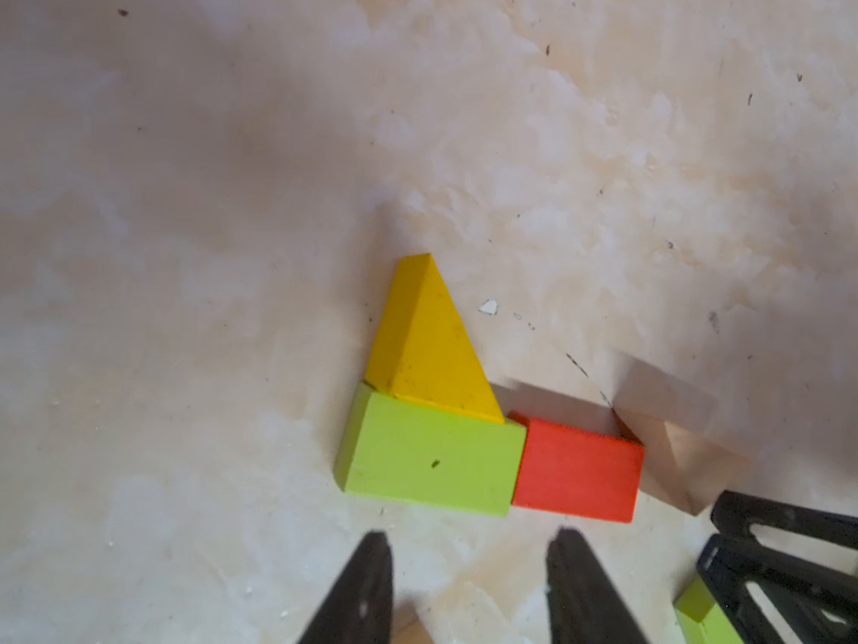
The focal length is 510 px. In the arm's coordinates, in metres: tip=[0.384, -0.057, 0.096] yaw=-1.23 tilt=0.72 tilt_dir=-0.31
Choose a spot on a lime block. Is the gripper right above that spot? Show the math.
Lime block: at (431, 464)
Where the gripper would land: (360, 468)
Gap right in the picture ≈ 0.024 m
Gap up in the picture ≈ -0.002 m
Picture right, in the arm's axes = (cos(yaw), sin(yaw)) = (cos(-1.23), sin(-1.23)) = (0.334, -0.942)
Picture up, in the arm's axes = (-sin(yaw), cos(yaw)) = (0.942, 0.334)
Move = gap right * picture right + gap up * picture up = 0.024 * (0.334, -0.942) + (-0.002) * (0.942, 0.334) = (0.006, -0.023) m
New position = tip + move = (0.384, -0.057) + (0.006, -0.023) = (0.390, -0.080) m
Distance to move = sqrt(0.006^2 + (-0.023)^2) = 0.024 m
Lined up (within 0.02 m)? 0.024 >= 0.02, so no
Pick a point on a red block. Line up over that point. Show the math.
Red block: at (579, 471)
Where the gripper would land: (360, 468)
Gap right in the picture ≈ 0.084 m
Gap up in the picture ≈ -0.012 m
Picture right, in the arm's axes = (cos(yaw), sin(yaw)) = (cos(-1.23), sin(-1.23)) = (0.334, -0.942)
Picture up, in the arm's axes = (-sin(yaw), cos(yaw)) = (0.942, 0.334)
Move = gap right * picture right + gap up * picture up = 0.084 * (0.334, -0.942) + (-0.012) * (0.942, 0.334) = (0.017, -0.083) m
New position = tip + move = (0.384, -0.057) + (0.017, -0.083) = (0.401, -0.140) m
Distance to move = sqrt(0.017^2 + (-0.083)^2) = 0.085 m
Lined up before moving (within 0.02 m)? 0.085 >= 0.02, so no
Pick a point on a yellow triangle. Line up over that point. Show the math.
Yellow triangle: at (431, 343)
Where the gripper would land: (360, 468)
Gap right in the picture ≈ 0.017 m
Gap up in the picture ≈ 0.035 m
Picture right, in the arm's axes = (cos(yaw), sin(yaw)) = (cos(-1.23), sin(-1.23)) = (0.334, -0.942)
Picture up, in the arm's axes = (-sin(yaw), cos(yaw)) = (0.942, 0.334)
Move = gap right * picture right + gap up * picture up = 0.017 * (0.334, -0.942) + 0.035 * (0.942, 0.334) = (0.039, -0.004) m
New position = tip + move = (0.384, -0.057) + (0.039, -0.004) = (0.423, -0.061) m
Distance to move = sqrt(0.039^2 + (-0.004)^2) = 0.039 m
Lined up before moving (within 0.02 m)? 0.039 >= 0.02, so no
